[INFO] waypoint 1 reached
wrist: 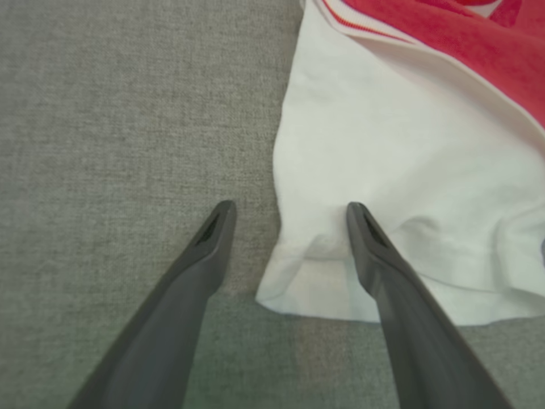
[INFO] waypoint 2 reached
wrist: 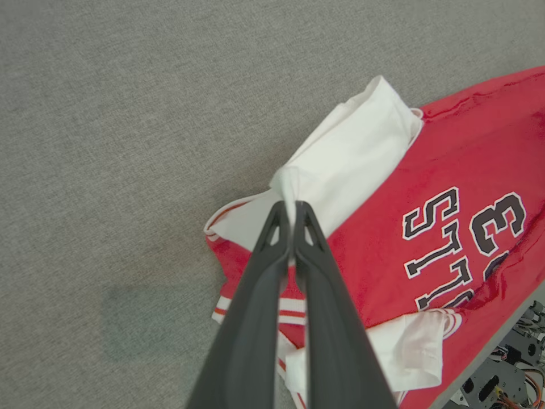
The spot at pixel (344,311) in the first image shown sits 4in from the camera.
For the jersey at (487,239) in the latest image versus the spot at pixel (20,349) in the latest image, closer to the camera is the spot at pixel (20,349) in the latest image.
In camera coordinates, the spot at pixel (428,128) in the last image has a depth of 9in.
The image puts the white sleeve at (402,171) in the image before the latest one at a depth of 4in.
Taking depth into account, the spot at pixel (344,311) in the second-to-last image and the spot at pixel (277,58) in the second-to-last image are 4in apart.
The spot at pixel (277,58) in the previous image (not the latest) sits 5in from the camera.
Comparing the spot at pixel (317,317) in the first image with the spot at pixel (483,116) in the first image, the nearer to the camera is the spot at pixel (317,317) in the first image.
